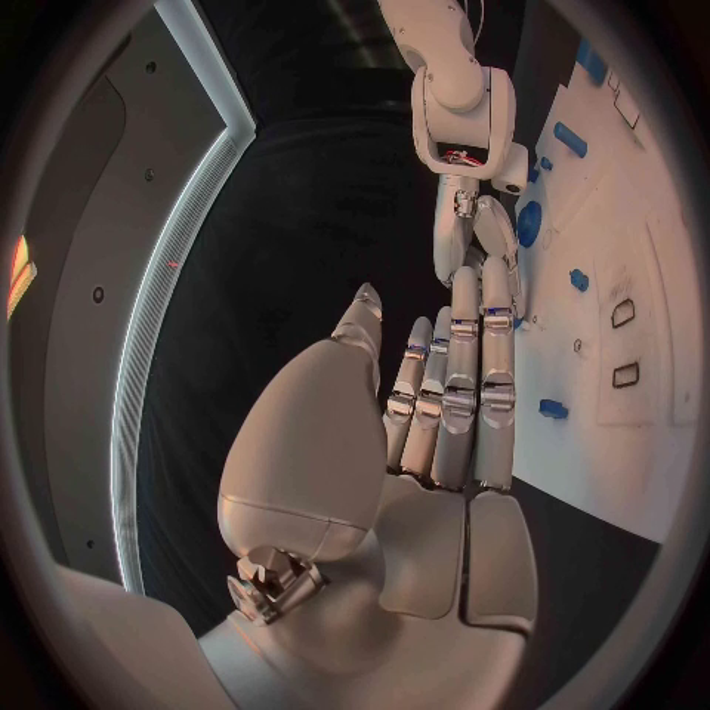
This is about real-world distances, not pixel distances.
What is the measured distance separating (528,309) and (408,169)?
0.729 m

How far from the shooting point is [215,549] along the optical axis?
1.853ft

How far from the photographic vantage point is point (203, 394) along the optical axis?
69.6cm

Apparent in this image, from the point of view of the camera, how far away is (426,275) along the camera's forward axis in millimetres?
608

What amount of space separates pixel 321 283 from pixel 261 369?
32.2 cm

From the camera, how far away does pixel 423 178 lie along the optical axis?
0.662m

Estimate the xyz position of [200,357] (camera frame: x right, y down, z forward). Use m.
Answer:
(-0.701, 0.007, 0.729)

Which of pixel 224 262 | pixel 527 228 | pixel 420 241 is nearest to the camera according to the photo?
pixel 527 228

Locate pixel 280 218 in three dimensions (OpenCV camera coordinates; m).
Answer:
(-0.338, -0.475, 0.755)

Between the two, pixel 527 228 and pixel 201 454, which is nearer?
pixel 527 228

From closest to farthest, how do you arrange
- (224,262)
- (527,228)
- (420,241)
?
1. (527,228)
2. (420,241)
3. (224,262)

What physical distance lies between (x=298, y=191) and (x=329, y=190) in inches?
6.06

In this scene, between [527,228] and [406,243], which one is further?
[406,243]

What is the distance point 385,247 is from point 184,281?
1.092m

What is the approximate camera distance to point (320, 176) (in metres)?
0.750

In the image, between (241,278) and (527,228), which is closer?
(527,228)

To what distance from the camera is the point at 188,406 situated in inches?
27.72

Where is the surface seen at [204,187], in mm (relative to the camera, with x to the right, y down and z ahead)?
(-981, -861, 882)

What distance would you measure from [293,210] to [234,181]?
0.614 m

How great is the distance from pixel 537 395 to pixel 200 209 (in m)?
1.593

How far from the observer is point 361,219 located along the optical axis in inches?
26.72

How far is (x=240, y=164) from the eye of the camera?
927 mm

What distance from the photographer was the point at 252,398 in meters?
0.650
